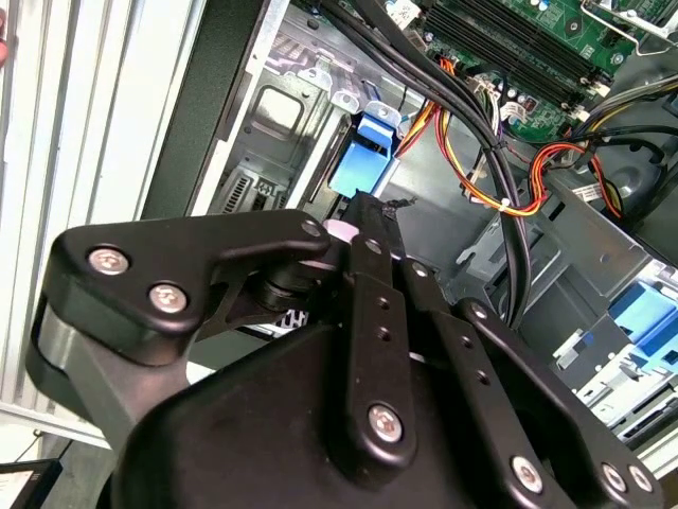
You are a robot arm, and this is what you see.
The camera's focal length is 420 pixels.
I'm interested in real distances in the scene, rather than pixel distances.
Input: Distance from the spot at pixel (39, 340) to the spot at pixel (581, 74)? No need to be exact. Spell it out.
Output: thirty-six centimetres
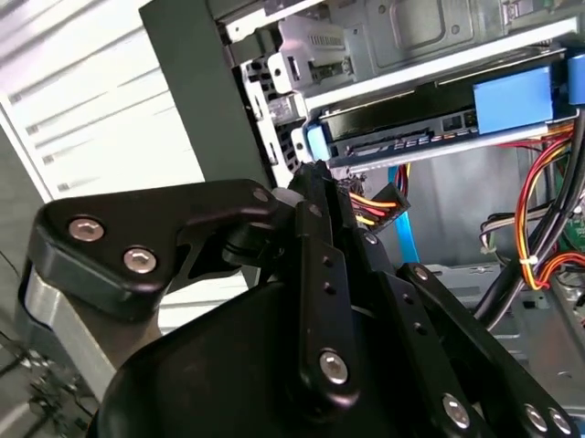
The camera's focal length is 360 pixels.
Input: Distance from the spot at pixel (544, 46) to the spot at pixel (264, 84)? No need to be exact. Spell it out.
Output: eleven centimetres
